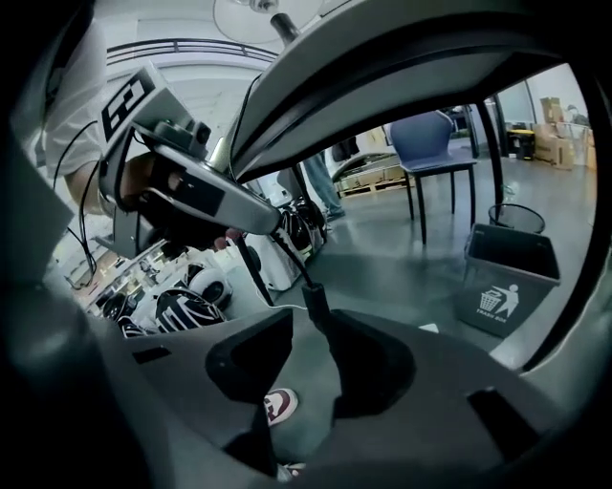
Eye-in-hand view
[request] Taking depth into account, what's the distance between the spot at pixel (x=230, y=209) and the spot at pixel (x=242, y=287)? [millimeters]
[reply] Approximately 1391 millimeters.
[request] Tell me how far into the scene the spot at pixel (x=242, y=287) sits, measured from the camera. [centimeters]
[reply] Approximately 126.3 centimeters.
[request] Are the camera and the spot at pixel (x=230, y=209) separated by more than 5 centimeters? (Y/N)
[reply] Y.
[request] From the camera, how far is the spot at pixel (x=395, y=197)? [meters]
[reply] Approximately 1.528 meters.
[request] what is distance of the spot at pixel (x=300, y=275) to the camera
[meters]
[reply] Approximately 0.993 meters.
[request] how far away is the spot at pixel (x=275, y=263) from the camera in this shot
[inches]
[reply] Approximately 33.8 inches.
